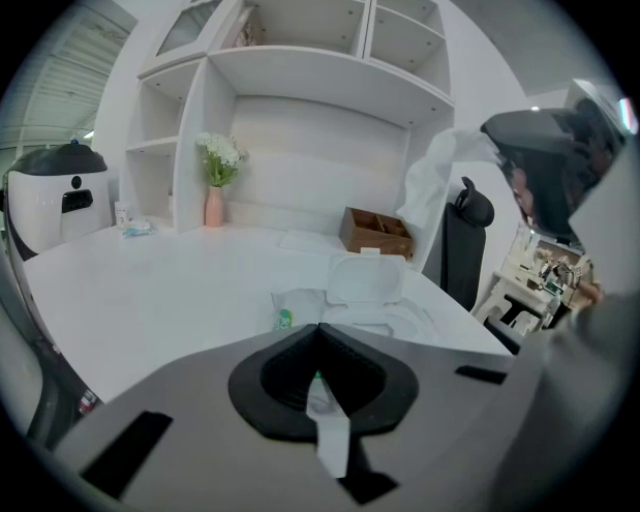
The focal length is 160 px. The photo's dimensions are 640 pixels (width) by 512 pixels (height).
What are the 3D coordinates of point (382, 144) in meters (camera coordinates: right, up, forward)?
(0.239, 0.425, 0.495)

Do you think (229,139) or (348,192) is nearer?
(229,139)

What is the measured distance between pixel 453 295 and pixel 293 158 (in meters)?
0.805

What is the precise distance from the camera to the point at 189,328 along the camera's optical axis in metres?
0.125

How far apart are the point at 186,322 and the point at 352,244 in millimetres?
387

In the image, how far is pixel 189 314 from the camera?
140 mm

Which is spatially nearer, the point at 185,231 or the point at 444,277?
the point at 185,231

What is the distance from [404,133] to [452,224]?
15.80 inches

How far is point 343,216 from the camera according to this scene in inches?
21.42

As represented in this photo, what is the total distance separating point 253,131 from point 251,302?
0.598 m

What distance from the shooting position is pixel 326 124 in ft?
1.514

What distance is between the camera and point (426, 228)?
0.404m

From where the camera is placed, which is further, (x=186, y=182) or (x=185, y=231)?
(x=185, y=231)

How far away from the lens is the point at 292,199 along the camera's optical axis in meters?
0.548

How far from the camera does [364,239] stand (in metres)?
0.414

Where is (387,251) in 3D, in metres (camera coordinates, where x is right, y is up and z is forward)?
(0.194, 0.011, 0.430)

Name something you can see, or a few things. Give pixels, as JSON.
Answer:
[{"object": "crumpled white wet wipe", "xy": [432, 187]}, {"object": "pack", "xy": [300, 304]}]

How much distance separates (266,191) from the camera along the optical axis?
532mm
